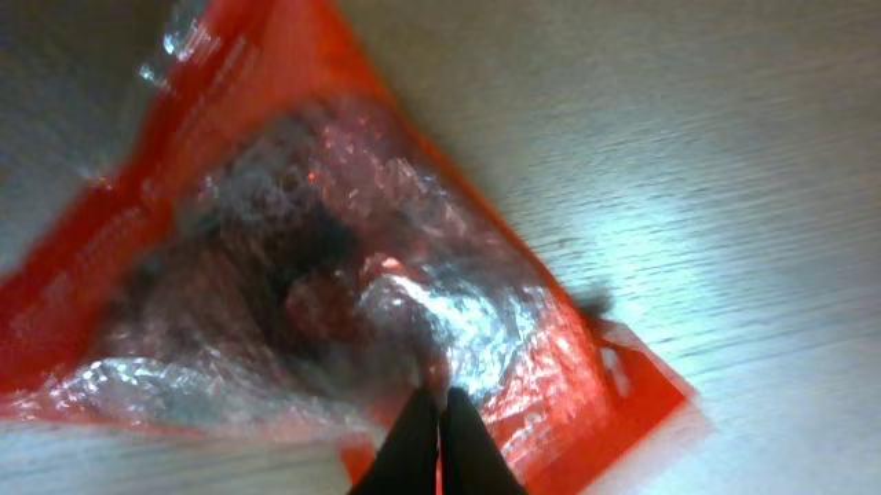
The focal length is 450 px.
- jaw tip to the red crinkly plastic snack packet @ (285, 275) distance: 5.2 cm
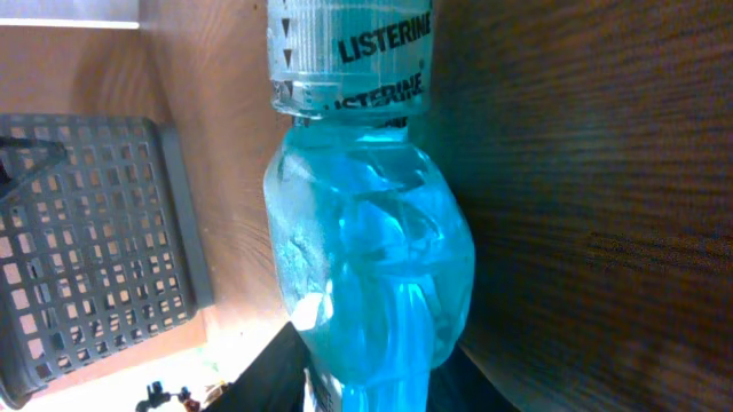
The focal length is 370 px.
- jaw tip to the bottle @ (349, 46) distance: 6.9 cm
